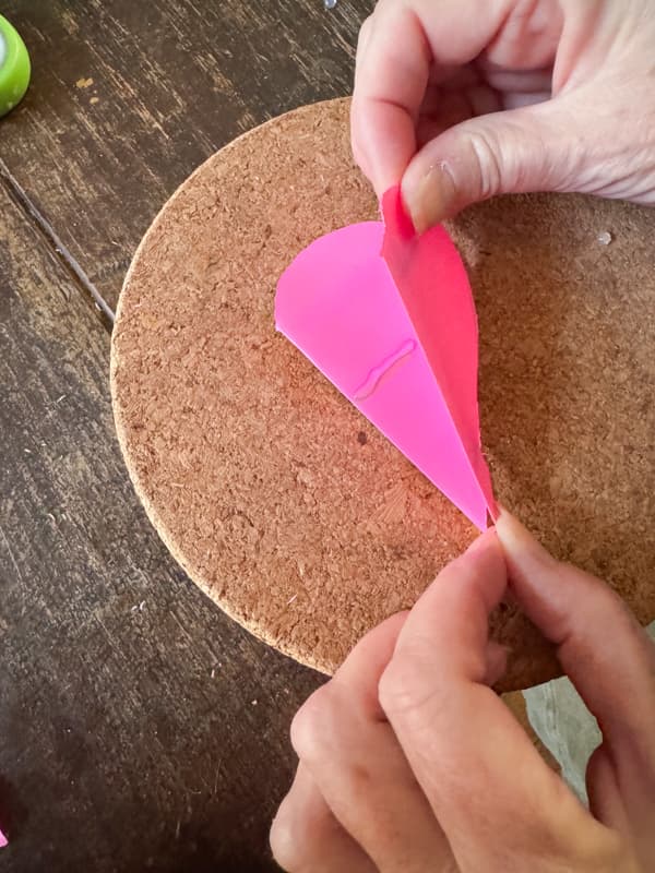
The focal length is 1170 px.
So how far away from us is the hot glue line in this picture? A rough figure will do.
~322 millimetres
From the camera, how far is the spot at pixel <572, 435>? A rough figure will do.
~322 millimetres
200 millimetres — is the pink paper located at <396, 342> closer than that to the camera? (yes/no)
no
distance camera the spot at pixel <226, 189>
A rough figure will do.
~351 millimetres
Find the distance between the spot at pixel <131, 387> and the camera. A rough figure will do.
~333 millimetres
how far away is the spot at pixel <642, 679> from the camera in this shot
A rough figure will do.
~281 millimetres
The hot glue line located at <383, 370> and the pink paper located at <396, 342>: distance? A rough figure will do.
~9 millimetres
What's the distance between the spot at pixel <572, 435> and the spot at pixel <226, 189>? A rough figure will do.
~126 millimetres
